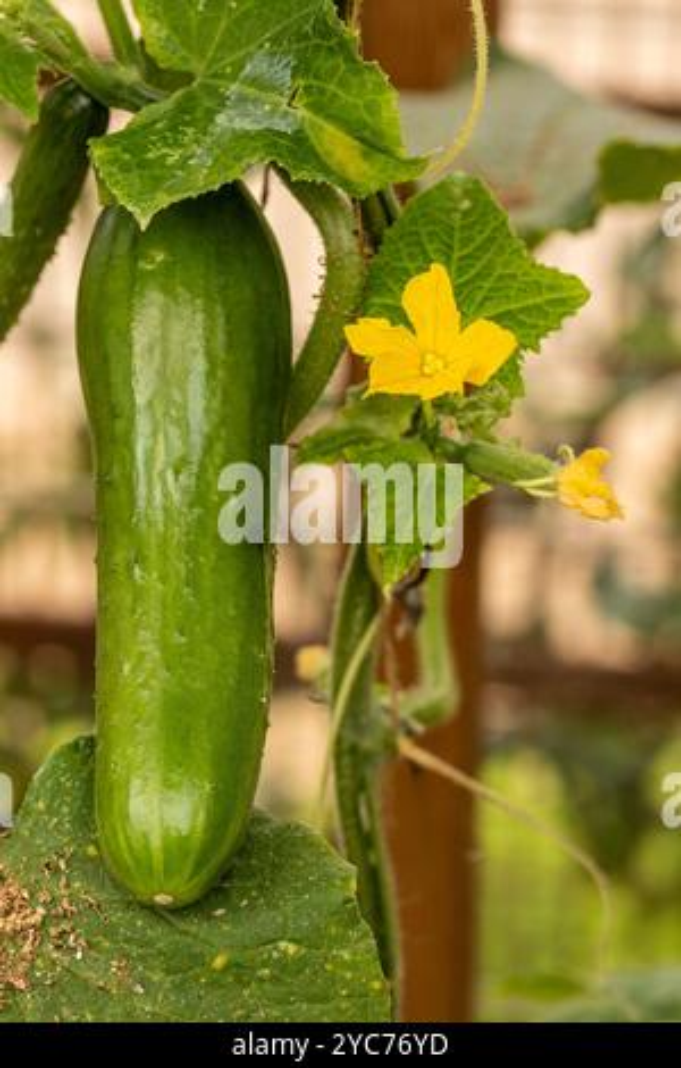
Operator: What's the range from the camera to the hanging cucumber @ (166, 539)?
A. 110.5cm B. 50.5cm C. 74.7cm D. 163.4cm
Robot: C
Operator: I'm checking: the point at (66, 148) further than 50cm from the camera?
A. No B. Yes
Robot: B
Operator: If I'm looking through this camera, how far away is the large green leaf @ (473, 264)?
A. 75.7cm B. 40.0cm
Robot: A
